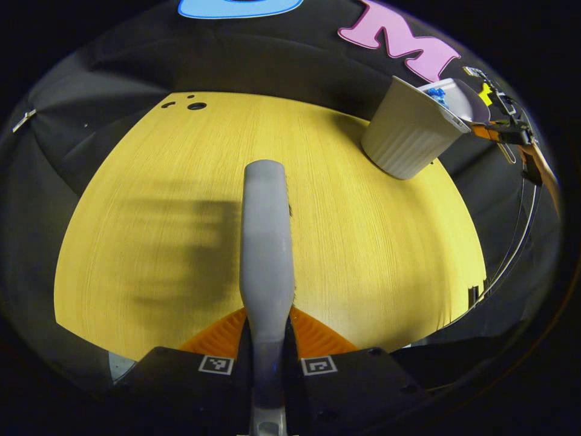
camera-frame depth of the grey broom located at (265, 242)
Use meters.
0.117 m.
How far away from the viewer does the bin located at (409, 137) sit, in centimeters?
29.7 cm.
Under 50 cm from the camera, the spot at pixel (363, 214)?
Yes.
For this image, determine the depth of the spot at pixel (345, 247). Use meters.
0.273 m.
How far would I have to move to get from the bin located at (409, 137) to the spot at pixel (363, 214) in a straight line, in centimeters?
20.5 cm.
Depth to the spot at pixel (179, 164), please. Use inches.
10.6 in.
